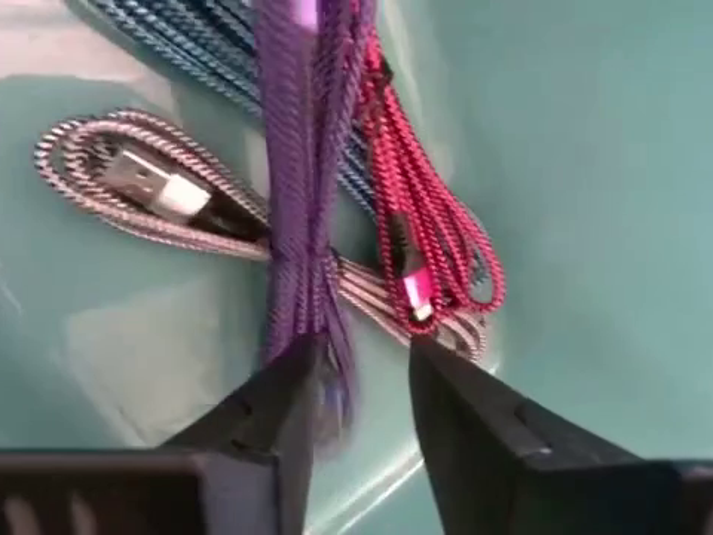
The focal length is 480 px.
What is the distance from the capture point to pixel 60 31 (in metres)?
0.112

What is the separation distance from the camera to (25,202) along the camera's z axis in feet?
0.383

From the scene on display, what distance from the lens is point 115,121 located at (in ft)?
0.372

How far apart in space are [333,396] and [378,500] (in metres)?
0.065

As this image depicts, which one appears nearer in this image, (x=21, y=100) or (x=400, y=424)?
(x=21, y=100)

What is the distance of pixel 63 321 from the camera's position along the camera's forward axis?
0.413 ft

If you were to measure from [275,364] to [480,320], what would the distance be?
0.419ft

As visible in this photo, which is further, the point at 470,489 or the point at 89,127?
the point at 89,127

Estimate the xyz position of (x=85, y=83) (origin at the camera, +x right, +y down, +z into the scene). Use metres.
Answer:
(-0.070, -0.047, 0.119)

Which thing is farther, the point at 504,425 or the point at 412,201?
the point at 412,201

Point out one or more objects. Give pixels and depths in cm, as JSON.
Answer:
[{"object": "magenta lead", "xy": [424, 223], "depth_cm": 16.5}, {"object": "grey lead", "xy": [135, 177], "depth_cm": 11.7}, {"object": "teal lead", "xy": [187, 36], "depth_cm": 12.2}, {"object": "purple lead", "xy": [300, 177], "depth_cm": 11.6}]

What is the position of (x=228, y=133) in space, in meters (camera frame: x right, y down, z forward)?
(-0.039, -0.040, 0.142)

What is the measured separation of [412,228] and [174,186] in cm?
7.8

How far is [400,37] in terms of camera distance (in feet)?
0.538

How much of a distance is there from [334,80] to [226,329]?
8.5 cm

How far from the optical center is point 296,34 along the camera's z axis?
0.098 meters

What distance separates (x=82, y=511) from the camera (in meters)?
0.034

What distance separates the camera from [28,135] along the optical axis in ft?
0.374
